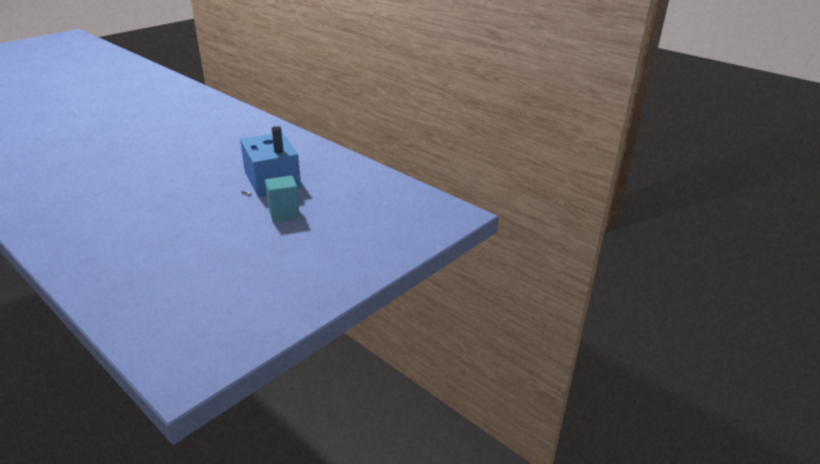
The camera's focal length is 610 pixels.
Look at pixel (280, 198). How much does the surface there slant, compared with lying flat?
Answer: around 90°
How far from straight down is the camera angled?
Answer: around 57°
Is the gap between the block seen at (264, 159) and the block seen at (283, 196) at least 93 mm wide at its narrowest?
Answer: nope
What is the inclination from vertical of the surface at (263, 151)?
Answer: around 89°
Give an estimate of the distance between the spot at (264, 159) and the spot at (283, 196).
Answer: around 88 mm
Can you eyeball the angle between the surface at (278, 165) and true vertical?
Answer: around 0°
